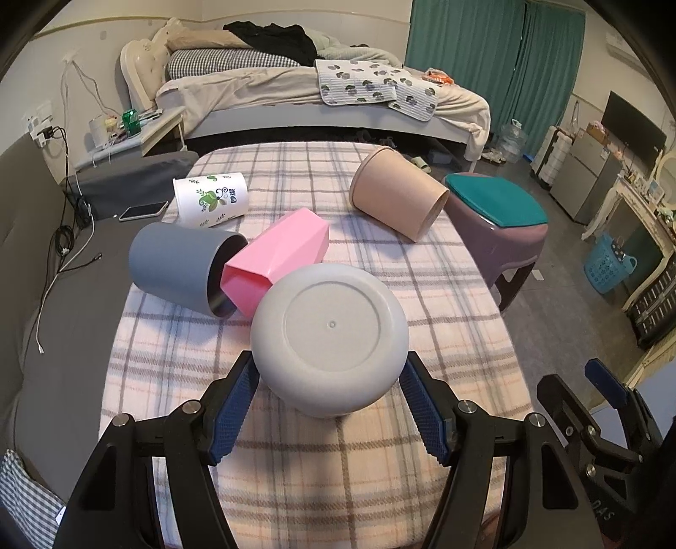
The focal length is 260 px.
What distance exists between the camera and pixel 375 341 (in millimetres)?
97

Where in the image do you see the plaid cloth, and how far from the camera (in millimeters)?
(321, 473), 145 millimeters

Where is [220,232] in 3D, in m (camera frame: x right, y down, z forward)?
(-0.082, -0.043, 0.183)

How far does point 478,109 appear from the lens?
1.093m

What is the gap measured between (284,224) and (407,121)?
1.408 meters

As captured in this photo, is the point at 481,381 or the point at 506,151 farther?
the point at 506,151

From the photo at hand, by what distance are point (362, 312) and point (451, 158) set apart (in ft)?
6.487

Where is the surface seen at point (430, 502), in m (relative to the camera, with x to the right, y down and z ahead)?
(0.074, 0.154, 0.129)

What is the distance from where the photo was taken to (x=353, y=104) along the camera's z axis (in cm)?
110.5

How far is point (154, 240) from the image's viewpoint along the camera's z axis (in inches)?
6.95

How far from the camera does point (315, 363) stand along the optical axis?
0.303 ft

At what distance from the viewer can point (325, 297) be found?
10.5 cm

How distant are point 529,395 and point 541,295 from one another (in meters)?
1.105

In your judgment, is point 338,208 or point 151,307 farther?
point 338,208

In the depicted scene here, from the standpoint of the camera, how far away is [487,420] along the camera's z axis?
6.3 cm

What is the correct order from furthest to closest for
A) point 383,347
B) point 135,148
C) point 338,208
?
1. point 135,148
2. point 338,208
3. point 383,347

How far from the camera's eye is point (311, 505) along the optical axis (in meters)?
0.130

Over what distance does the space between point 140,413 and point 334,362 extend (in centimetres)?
18.1
